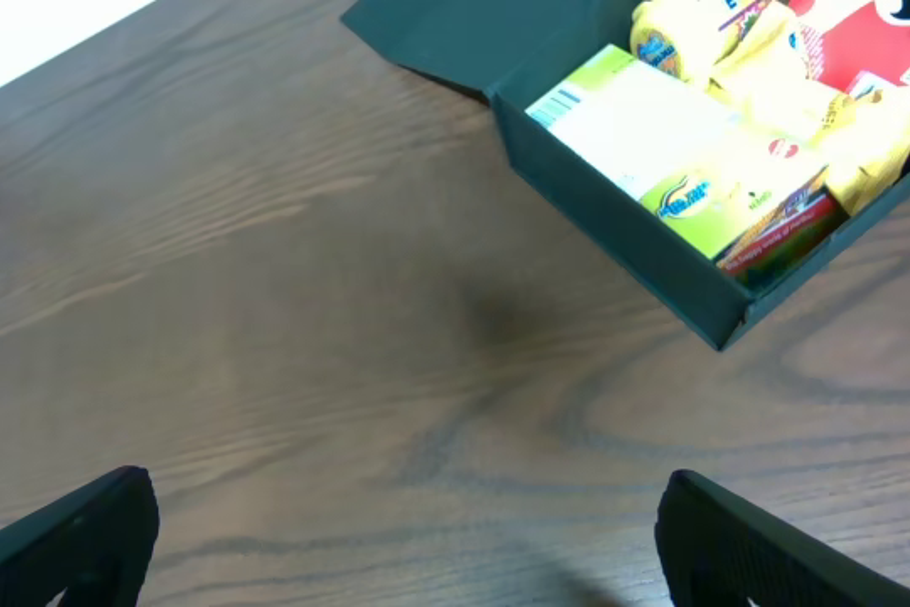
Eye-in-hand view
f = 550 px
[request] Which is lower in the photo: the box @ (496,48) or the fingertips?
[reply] the fingertips
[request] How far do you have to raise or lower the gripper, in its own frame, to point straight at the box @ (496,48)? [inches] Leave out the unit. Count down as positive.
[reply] -2.5
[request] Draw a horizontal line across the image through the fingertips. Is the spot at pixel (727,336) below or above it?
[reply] above
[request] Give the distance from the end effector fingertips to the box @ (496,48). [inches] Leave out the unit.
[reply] 16.2
